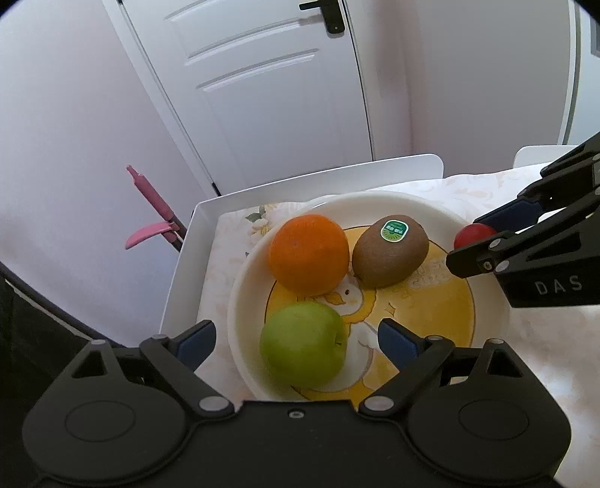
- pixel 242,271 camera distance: 218 mm.
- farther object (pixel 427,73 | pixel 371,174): Pixel 427,73.
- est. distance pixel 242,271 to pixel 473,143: 712 mm.
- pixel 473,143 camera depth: 591 mm.
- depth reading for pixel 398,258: 188 mm.
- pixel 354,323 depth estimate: 199 mm.
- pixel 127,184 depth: 762 mm.
